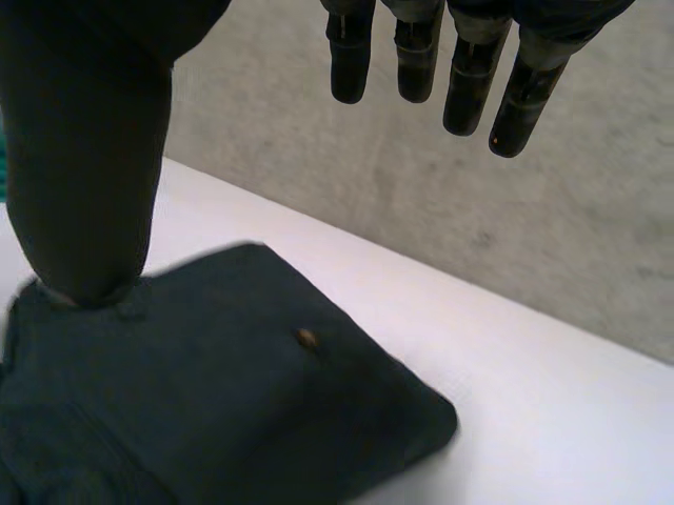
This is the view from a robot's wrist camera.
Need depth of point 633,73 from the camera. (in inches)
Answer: 19.7 inches.
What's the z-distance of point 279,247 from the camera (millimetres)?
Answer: 580 millimetres or so.
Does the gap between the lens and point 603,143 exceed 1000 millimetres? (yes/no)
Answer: no
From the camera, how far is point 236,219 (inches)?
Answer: Estimated at 25.6 inches.
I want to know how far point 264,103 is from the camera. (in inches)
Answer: I'd say 29.8 inches.
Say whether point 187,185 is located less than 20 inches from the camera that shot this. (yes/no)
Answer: no
